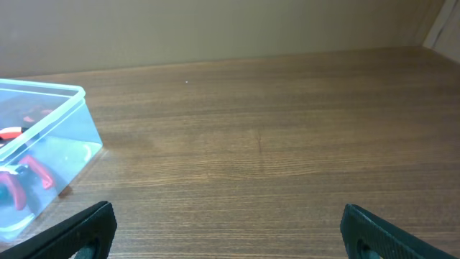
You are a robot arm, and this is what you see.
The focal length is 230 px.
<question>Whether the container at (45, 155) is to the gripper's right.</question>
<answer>No</answer>
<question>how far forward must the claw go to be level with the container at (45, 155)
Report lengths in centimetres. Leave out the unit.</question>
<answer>16.2</answer>
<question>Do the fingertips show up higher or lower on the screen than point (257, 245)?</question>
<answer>Higher</answer>
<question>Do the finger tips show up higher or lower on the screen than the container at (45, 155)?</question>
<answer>Lower</answer>
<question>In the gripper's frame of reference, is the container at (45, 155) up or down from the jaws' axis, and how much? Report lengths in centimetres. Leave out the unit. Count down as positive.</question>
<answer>7.2</answer>
